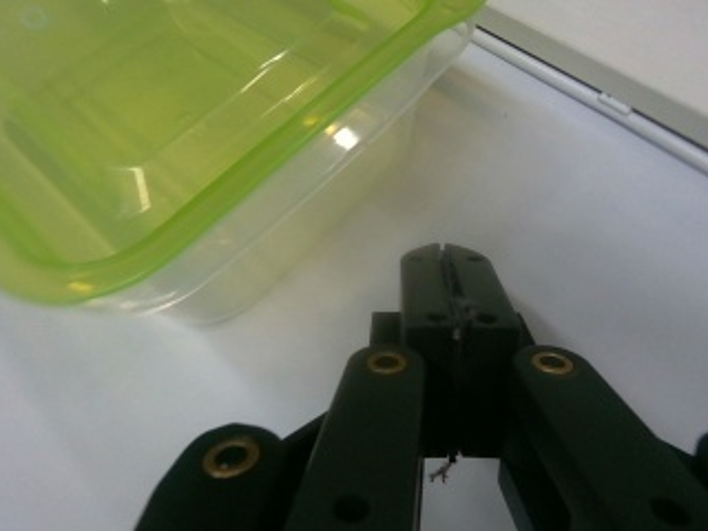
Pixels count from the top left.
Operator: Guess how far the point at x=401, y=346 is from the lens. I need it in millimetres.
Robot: In camera coordinates, the point at x=401, y=346 has a depth of 75 mm.
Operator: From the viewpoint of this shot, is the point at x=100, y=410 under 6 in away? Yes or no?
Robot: yes
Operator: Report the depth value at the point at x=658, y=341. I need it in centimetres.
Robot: From where the picture was taken, the point at x=658, y=341 is about 10.7 cm away.
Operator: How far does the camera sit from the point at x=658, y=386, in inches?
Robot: The estimated depth of the point at x=658, y=386 from the camera is 4.0 in.
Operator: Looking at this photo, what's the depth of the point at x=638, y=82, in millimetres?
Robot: The point at x=638, y=82 lies at roughly 125 mm from the camera.
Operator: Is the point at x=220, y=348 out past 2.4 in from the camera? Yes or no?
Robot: yes
